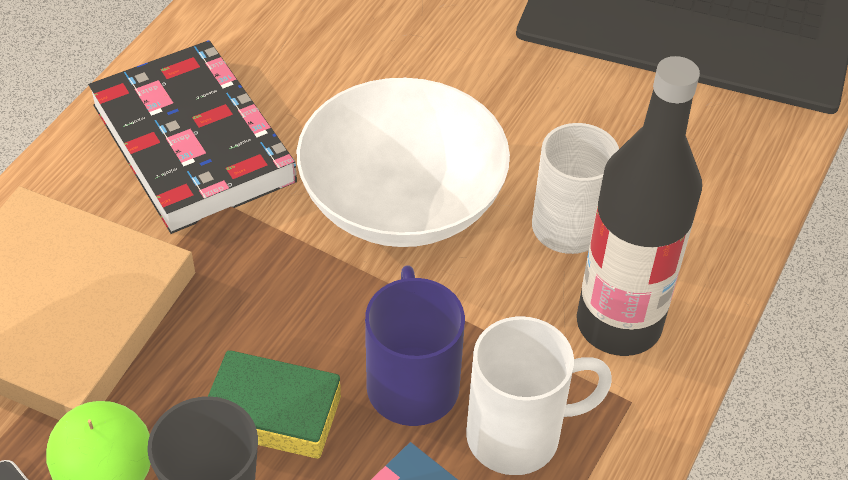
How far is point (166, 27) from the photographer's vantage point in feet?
4.580

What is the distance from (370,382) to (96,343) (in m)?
0.230

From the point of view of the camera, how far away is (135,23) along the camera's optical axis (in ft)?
8.631

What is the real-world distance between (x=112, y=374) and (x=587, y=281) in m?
0.401

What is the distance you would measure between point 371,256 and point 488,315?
4.82 inches

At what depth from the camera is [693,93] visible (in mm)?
943

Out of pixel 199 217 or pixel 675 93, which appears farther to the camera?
pixel 199 217

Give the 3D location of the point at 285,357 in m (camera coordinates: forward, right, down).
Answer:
(1.138, -0.118, 0.100)

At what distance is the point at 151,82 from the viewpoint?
1.303 m

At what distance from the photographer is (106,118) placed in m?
1.293

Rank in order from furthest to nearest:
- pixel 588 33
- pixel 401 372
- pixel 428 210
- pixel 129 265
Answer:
pixel 588 33, pixel 428 210, pixel 129 265, pixel 401 372

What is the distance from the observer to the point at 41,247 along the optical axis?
1.167m

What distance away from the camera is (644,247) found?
3.389ft

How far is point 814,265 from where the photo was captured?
2.287 metres

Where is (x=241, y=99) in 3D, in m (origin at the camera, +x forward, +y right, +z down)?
(1.291, -0.176, -0.136)

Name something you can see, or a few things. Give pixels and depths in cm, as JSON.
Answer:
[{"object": "bowl", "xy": [403, 160], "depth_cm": 127.9}, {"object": "box", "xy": [77, 300], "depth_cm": 113.2}]

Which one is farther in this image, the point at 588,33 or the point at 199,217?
the point at 588,33

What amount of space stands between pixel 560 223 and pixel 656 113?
247 mm
